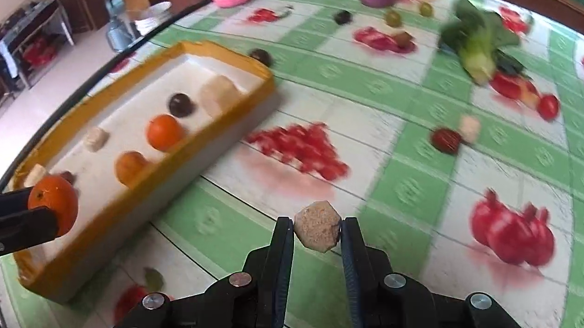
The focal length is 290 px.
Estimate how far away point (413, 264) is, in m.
0.176
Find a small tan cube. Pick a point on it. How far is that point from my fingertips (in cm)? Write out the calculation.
Where the fingertips would meet: pixel (316, 230), depth ≈ 12.9 cm
Small tan cube: pixel (317, 231), depth ≈ 11.9 cm
Forward = object depth − fingertip depth = 11.9 − 12.9 = -1.0 cm
Right of the fingertips ≈ 0.0 cm
Down from the fingertips ≈ -0.3 cm
Total distance = √(forward² + right² + down²) = √((-1.0)² + 0.0² + (-0.3)²) = 1.0 cm
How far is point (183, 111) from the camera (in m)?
0.271
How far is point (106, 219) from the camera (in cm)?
15.7
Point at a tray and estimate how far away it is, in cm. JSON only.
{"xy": [241, 65], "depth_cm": 27.0}
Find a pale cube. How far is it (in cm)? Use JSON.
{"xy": [469, 125], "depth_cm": 22.4}
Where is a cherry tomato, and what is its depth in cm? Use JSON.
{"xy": [548, 105], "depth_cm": 24.2}
